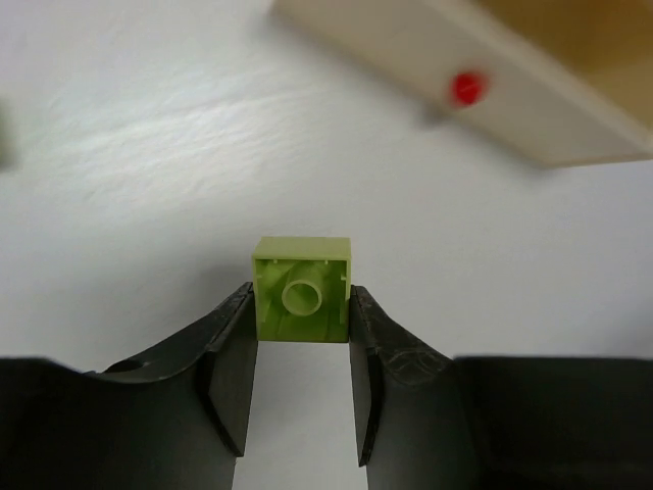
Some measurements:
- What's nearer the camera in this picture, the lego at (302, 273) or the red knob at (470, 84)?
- Closer: the lego
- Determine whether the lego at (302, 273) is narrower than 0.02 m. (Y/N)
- N
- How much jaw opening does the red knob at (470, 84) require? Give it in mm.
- My estimate is 19 mm.
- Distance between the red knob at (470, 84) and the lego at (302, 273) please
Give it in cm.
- Looks like 16.1 cm.
